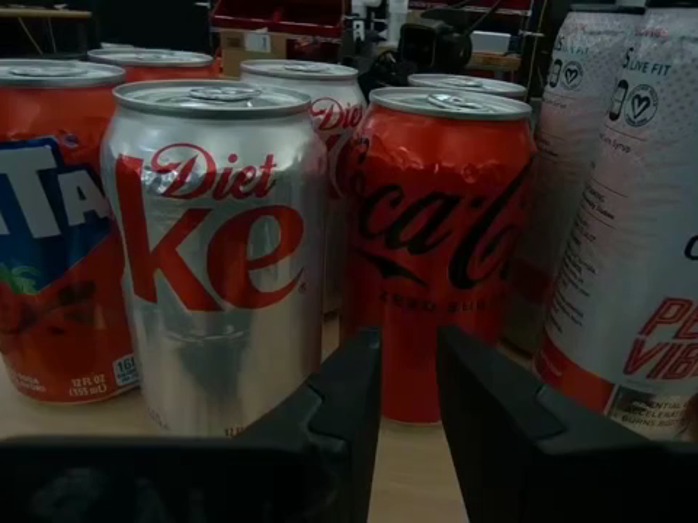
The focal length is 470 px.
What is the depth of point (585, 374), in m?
0.156
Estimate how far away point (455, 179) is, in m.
0.138
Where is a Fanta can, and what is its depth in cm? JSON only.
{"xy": [26, 231], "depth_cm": 14.0}
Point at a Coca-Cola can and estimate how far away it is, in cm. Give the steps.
Position in the image: (439, 249)
Endpoints: (349, 244), (506, 265)
Span in pixels = sqrt((506 - 349)^2 + (265 - 244)^2) = 158 px
True span ≈ 5.4 cm
Distance = focal length * true span / span in pixels = 470 * 5.4 / 158 = 16.1 cm
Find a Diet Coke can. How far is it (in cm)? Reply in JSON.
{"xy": [224, 249], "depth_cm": 12.3}
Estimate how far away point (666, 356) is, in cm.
14.1
